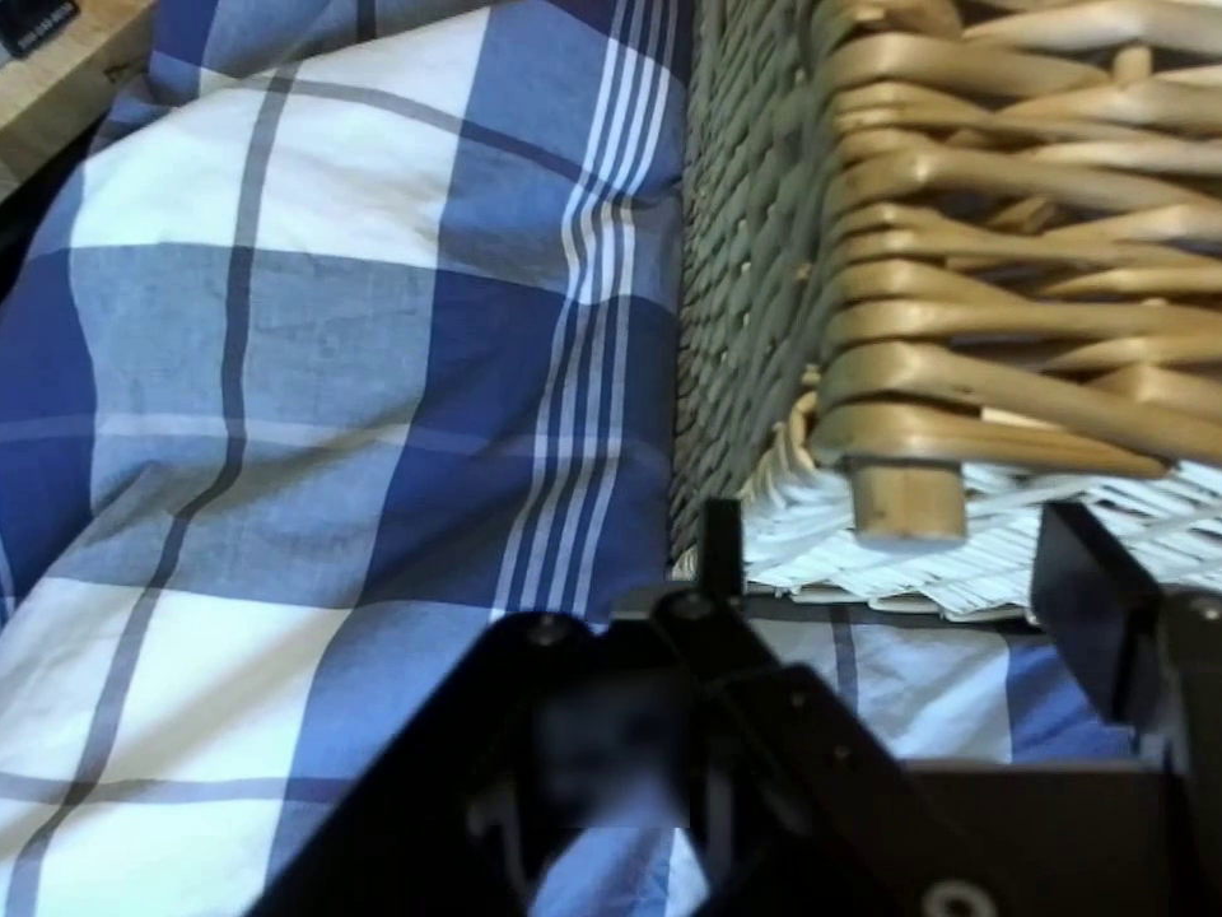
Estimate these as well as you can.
Q: For a two-finger grasp, how wide is the short wooden stub located at (x=909, y=503), in centimeters?
A: 1.7 centimetres
Q: What's the depth of the woven lid located at (x=1170, y=243) in this frame, in centimeters?
A: 15.8 centimetres
